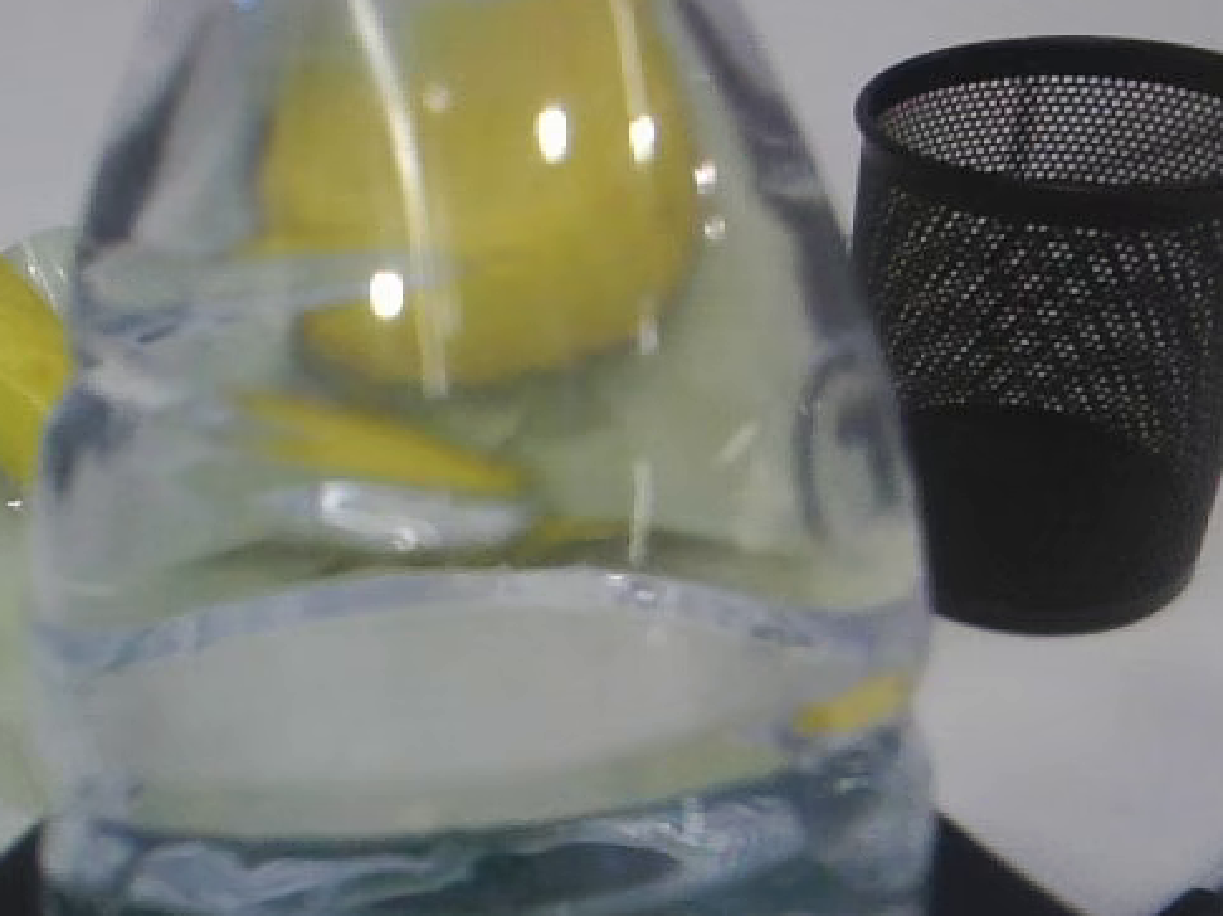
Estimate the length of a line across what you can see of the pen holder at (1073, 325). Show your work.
Real size ≈ 13.1 cm
Edges: (1061, 39), (1061, 632)
Size in pixels = 632 − 39 = 593 px
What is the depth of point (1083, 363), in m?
0.243
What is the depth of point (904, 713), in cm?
25.1
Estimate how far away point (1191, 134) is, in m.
0.269
